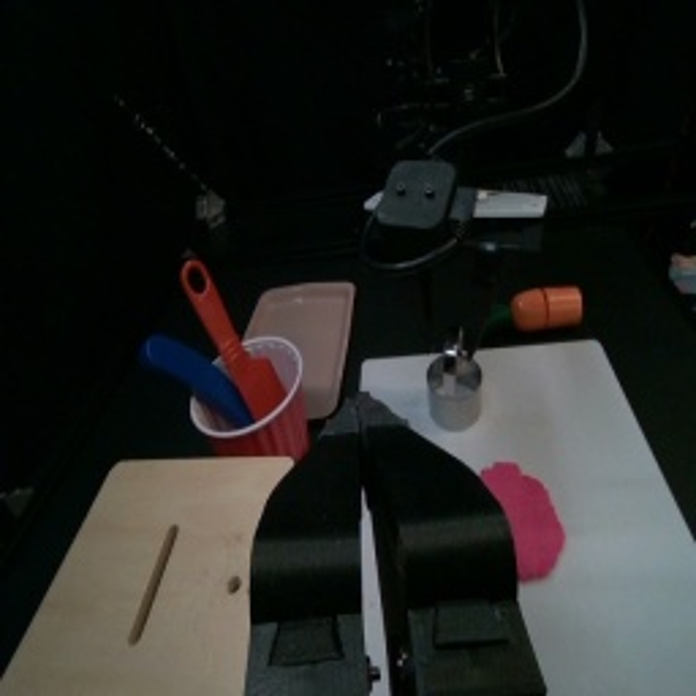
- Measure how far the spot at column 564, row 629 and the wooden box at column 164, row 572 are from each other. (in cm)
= 28.2
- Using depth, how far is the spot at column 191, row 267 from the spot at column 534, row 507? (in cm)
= 34.2
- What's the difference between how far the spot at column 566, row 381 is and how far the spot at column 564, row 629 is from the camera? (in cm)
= 14.6
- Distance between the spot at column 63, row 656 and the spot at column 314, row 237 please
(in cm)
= 62.5
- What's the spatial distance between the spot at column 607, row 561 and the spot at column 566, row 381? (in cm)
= 16.0
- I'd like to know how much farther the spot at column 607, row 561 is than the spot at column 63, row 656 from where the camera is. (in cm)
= 9.2
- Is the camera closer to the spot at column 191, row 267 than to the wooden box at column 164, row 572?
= No.
